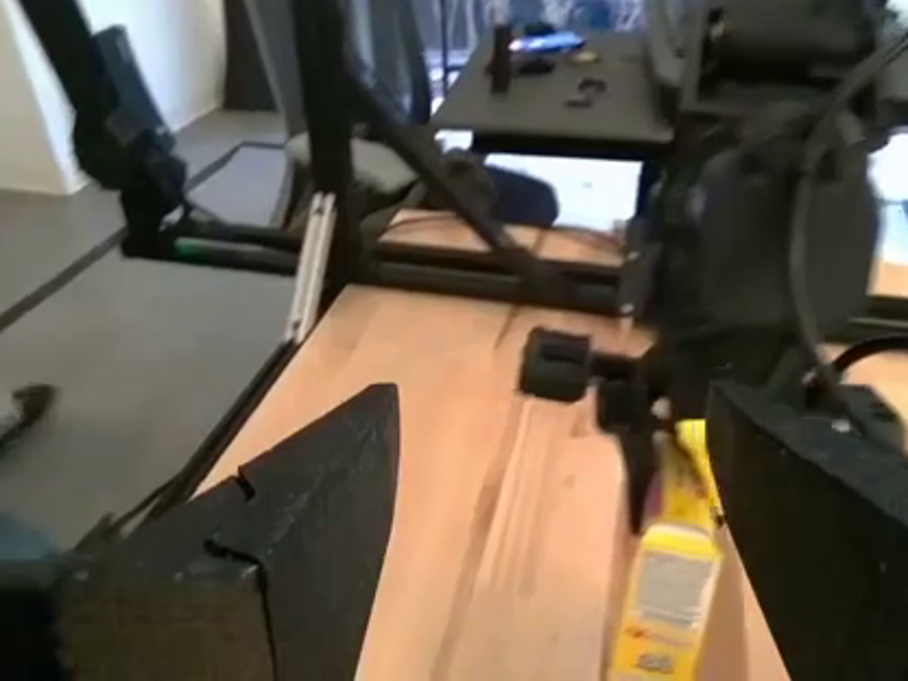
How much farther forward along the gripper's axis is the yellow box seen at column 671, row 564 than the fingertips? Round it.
Something like 17 cm.

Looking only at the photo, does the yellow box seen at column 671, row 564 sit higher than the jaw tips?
No.

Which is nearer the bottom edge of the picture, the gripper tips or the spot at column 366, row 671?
The spot at column 366, row 671 is nearer the bottom of the picture than the gripper tips.

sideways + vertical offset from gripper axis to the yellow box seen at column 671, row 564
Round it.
Roughly 7 cm to the right and 18 cm down.

